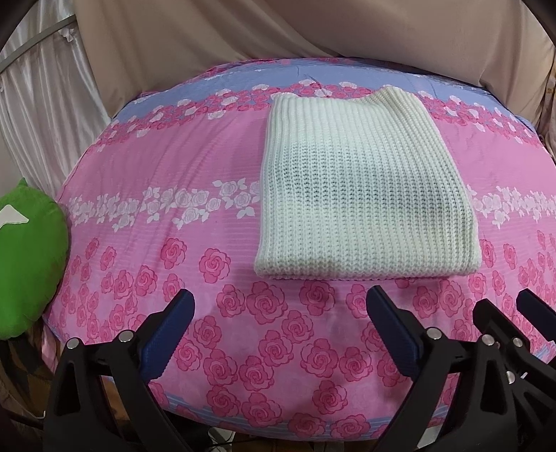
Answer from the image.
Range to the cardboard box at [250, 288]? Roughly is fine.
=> I can't see the cardboard box here.
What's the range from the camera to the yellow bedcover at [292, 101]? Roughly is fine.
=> I can't answer that: there isn't a yellow bedcover in the photo.
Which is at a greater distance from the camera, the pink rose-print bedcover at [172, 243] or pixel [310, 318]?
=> the pink rose-print bedcover at [172, 243]
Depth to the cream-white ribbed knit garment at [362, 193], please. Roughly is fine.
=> approximately 8 inches
